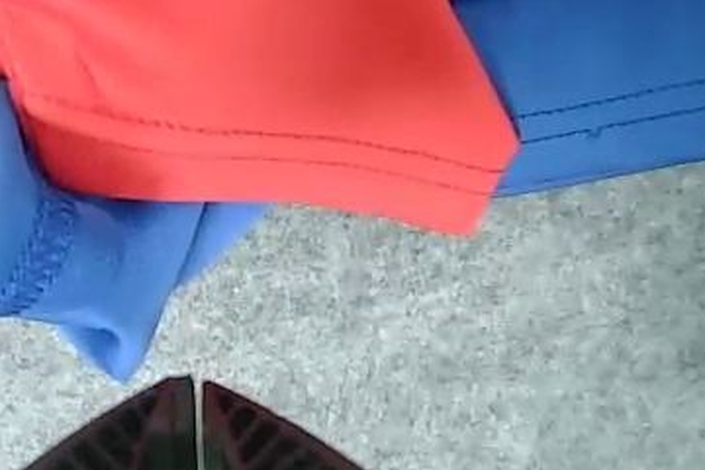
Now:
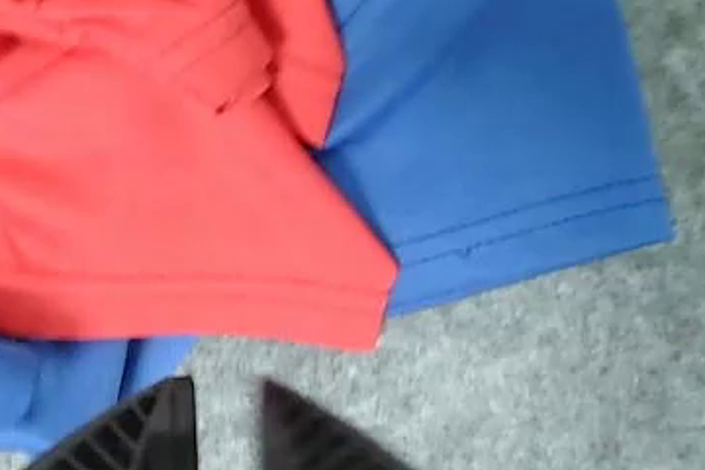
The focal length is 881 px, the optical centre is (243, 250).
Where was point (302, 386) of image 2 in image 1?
[375, 268]
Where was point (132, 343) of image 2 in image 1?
[207, 207]
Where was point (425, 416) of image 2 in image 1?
[510, 308]
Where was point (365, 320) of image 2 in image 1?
[469, 200]
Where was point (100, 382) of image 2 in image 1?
[169, 250]
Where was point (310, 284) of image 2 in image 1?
[419, 156]
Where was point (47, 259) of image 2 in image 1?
[131, 102]
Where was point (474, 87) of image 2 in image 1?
out of view
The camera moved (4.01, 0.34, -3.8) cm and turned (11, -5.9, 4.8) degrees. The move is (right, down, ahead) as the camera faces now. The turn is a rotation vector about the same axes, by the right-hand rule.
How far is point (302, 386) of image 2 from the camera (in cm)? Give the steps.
In image 1: (375, 268)
Lens distortion: small
Corrected for the turn = (375, 268) rotated by (-11, 5.9, -4.8) degrees = (482, 427)
Parallax in x = 482 - 302 = 180 px
Pixels from centre = 482 - 243 = 239 px
Depth = (focal length × move right - pixels from centre × move ahead) / parallax = (881 × 4.01 - 239 × (-3.8)) / 180 = (3532.81 - (-908.2)) / 180 = 4441.01 / 180 = 24.7 cm
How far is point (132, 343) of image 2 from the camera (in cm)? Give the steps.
In image 1: (207, 207)
Lens distortion: small
Corrected for the turn = (207, 207) rotated by (-11, 5.9, -4.8) degrees = (302, 376)
Parallax in x = 302 - 132 = 170 px
Pixels from centre = 302 - 243 = 59 px
Depth = (focal length × move right - pixels from centre × move ahead) / parallax = (881 × 4.01 - 59 × (-3.8)) / 170 = (3532.81 - (-224.2)) / 170 = 3757.01 / 170 = 22.1 cm
